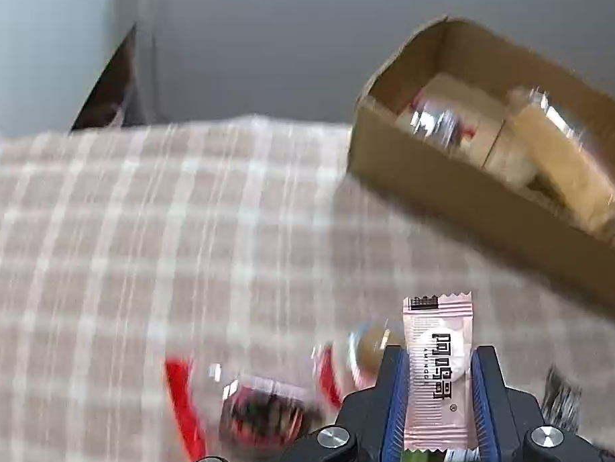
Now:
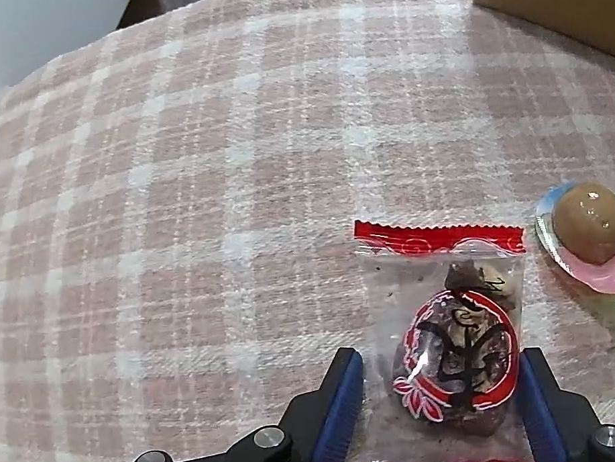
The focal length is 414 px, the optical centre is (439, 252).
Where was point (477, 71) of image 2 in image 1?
[332, 231]
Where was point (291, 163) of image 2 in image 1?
[196, 282]
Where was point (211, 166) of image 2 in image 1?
[147, 269]
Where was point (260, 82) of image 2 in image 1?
[186, 214]
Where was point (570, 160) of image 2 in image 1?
[382, 306]
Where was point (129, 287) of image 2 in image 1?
[84, 340]
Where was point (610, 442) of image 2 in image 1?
on the gripper
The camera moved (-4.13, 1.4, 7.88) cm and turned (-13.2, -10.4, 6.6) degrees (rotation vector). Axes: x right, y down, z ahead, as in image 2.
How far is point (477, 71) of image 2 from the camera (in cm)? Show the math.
In image 1: (332, 231)
Lens distortion: too large to triangulate
Depth by eye: about 16.8 cm
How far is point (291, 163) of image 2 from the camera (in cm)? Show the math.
In image 1: (196, 282)
Lens distortion: too large to triangulate
Depth by eye: about 14.4 cm
